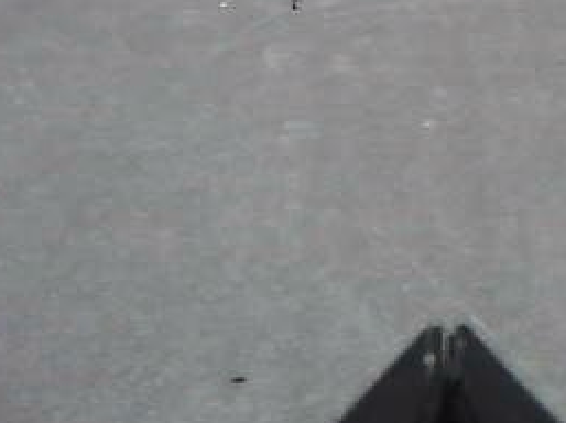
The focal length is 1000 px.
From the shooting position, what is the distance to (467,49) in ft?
1.417

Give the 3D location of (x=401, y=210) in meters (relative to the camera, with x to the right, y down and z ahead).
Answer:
(0.041, 0.000, 0.345)

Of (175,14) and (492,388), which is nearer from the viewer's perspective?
(492,388)

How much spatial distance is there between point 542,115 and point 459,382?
0.289m

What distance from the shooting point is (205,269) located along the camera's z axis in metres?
0.331

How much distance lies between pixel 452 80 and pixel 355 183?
8.2 centimetres

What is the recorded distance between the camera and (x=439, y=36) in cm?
44.4

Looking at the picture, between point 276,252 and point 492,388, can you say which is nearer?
point 492,388

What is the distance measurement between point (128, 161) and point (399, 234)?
0.111 metres

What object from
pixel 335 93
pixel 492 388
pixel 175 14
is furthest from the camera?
pixel 175 14

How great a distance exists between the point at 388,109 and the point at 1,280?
156mm

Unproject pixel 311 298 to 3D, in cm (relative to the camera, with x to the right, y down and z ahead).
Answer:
(0.9, 2.7, 31.4)

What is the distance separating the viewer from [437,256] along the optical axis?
0.323 m

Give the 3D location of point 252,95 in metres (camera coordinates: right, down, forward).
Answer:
(-0.013, -0.048, 0.416)

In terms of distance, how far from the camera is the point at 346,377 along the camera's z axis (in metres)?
0.286

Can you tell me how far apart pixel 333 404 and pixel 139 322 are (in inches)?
2.72

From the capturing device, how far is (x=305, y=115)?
0.400m

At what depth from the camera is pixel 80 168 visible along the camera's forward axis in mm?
384

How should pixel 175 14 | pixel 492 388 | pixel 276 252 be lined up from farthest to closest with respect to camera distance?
pixel 175 14 → pixel 276 252 → pixel 492 388

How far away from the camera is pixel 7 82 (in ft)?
1.449

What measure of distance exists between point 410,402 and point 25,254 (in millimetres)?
258

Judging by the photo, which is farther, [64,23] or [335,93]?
[64,23]

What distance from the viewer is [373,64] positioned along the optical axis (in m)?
0.428
